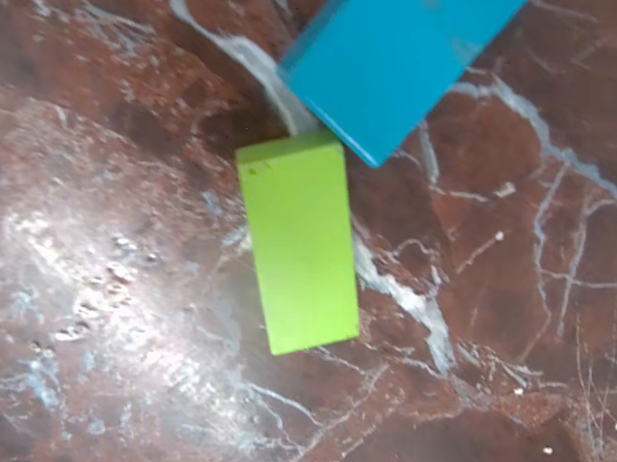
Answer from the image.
The lime green block at 294,170 — depth? Answer: 12.1 centimeters
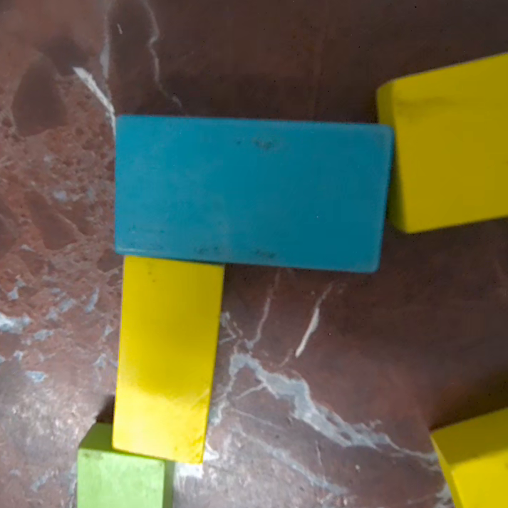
The blue block at 256,192 — depth? Answer: 10.6 centimeters
